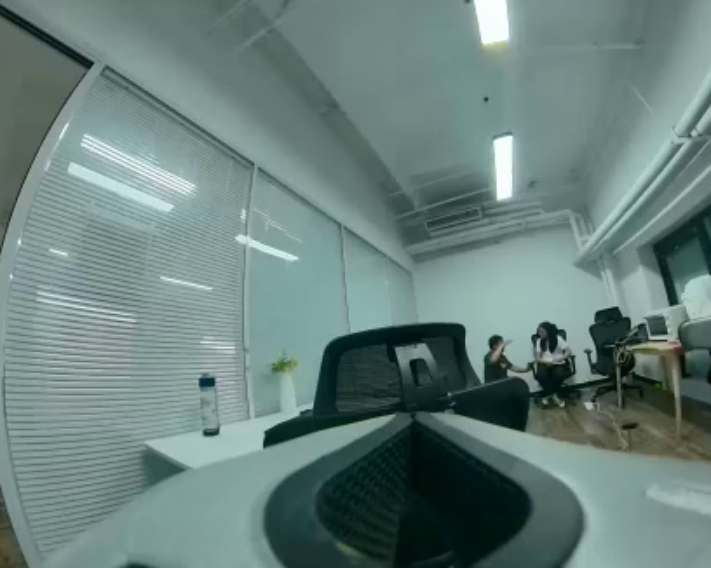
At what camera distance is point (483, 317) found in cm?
368.8

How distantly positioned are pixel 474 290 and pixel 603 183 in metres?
2.472

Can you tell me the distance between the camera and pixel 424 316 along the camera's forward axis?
414.5 cm

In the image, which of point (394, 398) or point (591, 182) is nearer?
point (394, 398)

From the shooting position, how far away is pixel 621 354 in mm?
1828

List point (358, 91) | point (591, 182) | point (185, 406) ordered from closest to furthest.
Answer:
point (185, 406) < point (358, 91) < point (591, 182)

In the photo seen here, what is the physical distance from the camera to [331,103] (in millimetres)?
2432

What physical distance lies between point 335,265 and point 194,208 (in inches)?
51.01

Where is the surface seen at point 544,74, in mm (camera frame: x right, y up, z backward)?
(1725, 2079, -1729)

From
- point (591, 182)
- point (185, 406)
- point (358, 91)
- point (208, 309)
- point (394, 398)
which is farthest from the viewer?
point (591, 182)

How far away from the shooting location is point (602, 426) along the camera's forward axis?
158.8 cm

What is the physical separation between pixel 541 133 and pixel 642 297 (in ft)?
8.184

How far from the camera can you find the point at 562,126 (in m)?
2.276

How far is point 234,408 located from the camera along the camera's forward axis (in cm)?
124.6

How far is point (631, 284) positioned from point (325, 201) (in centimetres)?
406.4

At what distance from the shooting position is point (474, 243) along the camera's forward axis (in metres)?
4.007

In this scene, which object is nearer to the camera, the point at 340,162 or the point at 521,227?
the point at 340,162

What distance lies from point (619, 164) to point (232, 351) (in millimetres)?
4203

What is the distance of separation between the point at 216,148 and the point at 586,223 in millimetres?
4574

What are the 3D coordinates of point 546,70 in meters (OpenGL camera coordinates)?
(1.725, 2.097, -1.694)

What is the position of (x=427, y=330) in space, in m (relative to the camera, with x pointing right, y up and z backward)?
(0.133, -0.087, -0.470)

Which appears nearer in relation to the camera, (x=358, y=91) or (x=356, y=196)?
(x=358, y=91)

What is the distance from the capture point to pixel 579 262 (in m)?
3.006
